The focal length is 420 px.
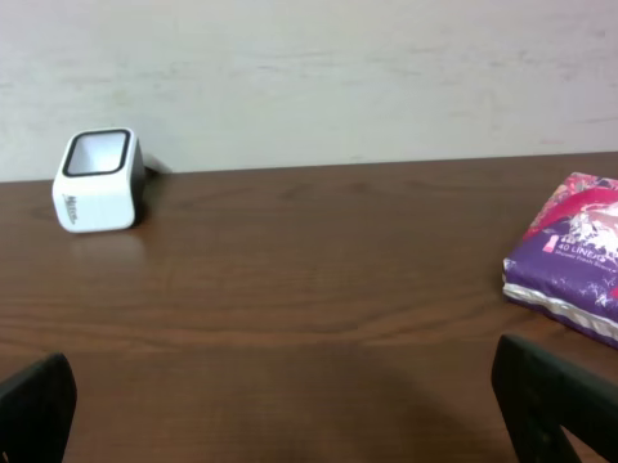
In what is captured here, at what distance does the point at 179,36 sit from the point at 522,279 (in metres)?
0.47

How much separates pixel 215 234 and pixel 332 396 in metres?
0.24

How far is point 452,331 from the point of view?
1.096 ft

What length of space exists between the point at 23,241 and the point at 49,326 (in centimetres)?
17.5

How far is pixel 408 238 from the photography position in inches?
17.75

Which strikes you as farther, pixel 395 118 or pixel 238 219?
pixel 395 118

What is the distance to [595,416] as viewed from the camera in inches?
2.79

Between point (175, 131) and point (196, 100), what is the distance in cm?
5.5

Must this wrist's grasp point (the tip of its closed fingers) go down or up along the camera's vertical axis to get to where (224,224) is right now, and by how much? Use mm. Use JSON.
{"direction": "up", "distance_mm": 43}

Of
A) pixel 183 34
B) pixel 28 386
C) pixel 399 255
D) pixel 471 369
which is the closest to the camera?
pixel 28 386

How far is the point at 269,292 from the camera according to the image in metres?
0.38

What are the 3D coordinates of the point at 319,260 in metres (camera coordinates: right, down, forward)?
(0.010, 0.029, 0.417)

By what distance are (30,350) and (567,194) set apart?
45.3 centimetres

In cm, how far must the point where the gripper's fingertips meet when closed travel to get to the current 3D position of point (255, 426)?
19.2

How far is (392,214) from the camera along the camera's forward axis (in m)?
0.49

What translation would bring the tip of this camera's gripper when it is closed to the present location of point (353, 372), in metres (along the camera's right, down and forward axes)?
(0.040, 0.065, 0.205)

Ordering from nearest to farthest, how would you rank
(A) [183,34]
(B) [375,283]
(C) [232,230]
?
(B) [375,283] → (C) [232,230] → (A) [183,34]

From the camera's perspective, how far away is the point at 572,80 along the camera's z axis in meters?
0.58

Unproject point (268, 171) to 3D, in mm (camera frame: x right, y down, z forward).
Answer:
(-60, -87, 607)

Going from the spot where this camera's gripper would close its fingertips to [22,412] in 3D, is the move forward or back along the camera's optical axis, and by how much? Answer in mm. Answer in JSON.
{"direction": "back", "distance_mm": 24}

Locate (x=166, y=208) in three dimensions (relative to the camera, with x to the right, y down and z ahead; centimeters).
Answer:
(-18.0, -2.9, 51.5)

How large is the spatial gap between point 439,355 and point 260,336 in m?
0.13

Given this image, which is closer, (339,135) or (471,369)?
(471,369)

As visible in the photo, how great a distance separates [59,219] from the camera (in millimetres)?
454

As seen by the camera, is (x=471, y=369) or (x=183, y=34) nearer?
(x=471, y=369)

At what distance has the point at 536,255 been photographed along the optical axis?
0.33m

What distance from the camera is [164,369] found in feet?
0.99
